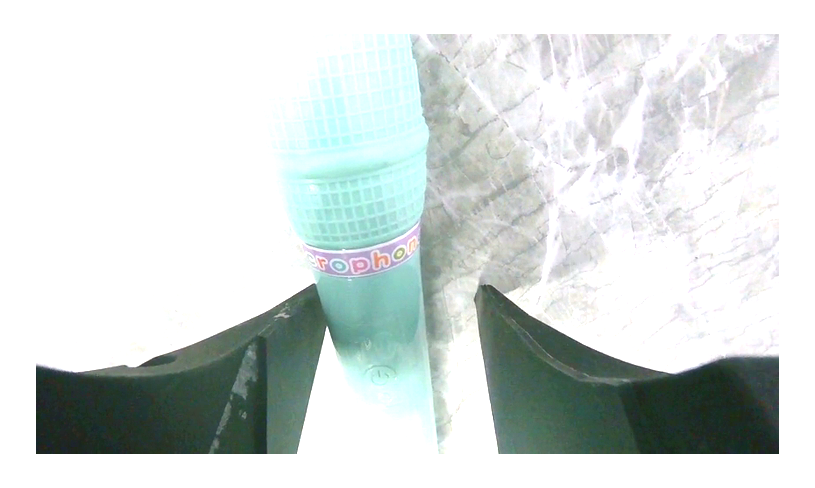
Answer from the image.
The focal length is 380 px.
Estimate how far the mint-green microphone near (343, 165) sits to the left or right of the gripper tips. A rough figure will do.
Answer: Left: 10 mm
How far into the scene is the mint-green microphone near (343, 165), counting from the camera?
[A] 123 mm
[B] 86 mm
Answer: [B] 86 mm
